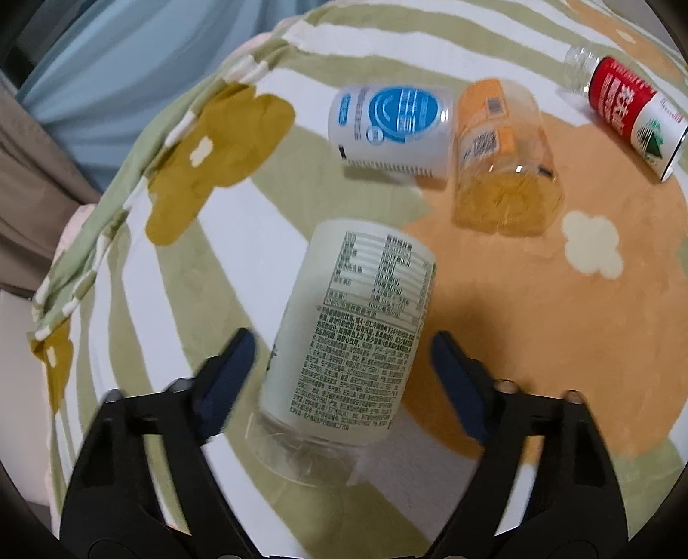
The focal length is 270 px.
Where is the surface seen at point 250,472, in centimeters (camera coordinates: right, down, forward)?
(-6.1, 13.5, 12.5)

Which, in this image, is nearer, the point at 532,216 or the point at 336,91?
the point at 532,216

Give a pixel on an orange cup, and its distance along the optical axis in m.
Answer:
(503, 159), 0.093 m

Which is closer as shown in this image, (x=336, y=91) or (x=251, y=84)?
(x=336, y=91)

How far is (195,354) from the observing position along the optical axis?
0.176 m

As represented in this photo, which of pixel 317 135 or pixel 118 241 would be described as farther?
pixel 118 241

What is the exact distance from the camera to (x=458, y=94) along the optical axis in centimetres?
18.3

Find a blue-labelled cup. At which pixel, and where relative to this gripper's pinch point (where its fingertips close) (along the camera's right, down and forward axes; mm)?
(391, 129), offset (26, -109, 0)

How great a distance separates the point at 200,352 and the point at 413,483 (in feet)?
0.561

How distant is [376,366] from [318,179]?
0.502ft

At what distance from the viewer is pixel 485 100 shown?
108 millimetres

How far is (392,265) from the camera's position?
0.095 m

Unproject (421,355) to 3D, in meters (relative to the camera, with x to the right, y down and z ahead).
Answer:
(0.039, 0.046, 0.126)

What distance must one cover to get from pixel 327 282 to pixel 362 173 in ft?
0.383

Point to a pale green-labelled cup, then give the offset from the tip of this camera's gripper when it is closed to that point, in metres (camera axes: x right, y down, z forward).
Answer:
(353, 340), offset (0.003, -0.009, -0.044)

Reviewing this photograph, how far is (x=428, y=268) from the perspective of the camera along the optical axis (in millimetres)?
103

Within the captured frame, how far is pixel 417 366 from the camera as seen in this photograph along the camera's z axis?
124 mm

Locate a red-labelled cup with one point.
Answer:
(632,116)

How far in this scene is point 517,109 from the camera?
98 mm

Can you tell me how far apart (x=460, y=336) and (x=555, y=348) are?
0.054 m

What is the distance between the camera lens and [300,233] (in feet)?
0.603
